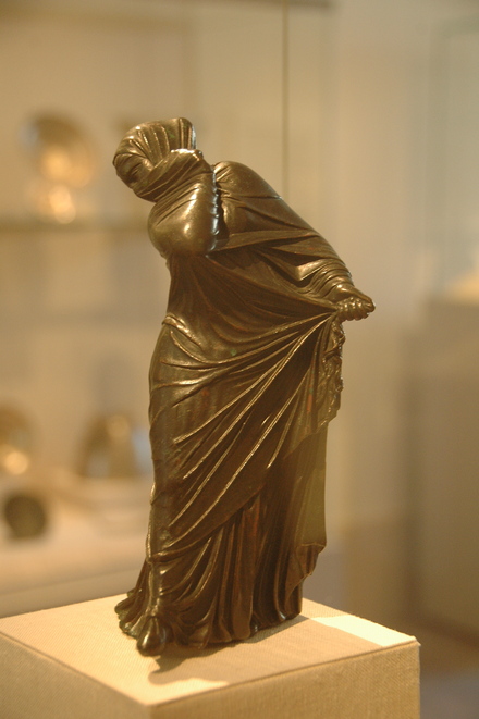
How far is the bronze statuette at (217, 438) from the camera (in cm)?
62.2
